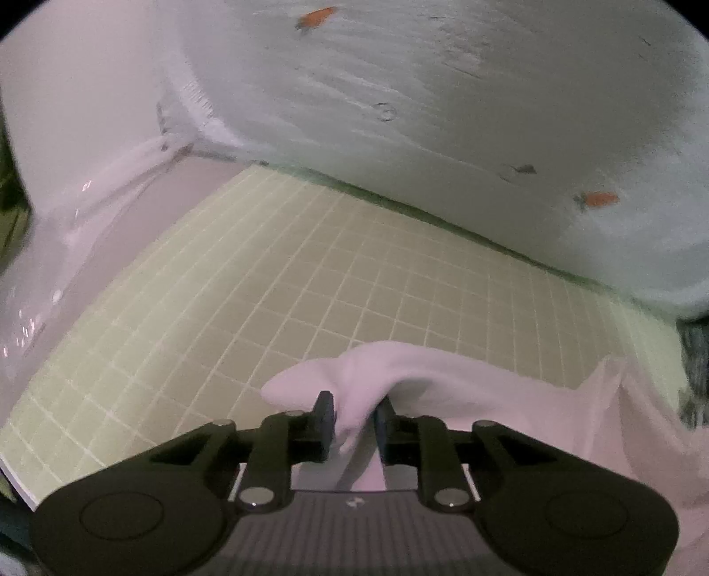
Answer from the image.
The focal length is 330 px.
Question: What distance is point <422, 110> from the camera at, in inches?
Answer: About 14.3in.

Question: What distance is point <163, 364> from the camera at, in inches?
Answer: About 11.5in.

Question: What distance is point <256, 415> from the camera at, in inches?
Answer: About 10.8in.

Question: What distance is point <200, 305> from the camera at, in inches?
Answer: About 13.6in.

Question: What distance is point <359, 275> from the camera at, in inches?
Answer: About 16.1in.

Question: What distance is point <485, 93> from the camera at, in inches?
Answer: About 12.3in.

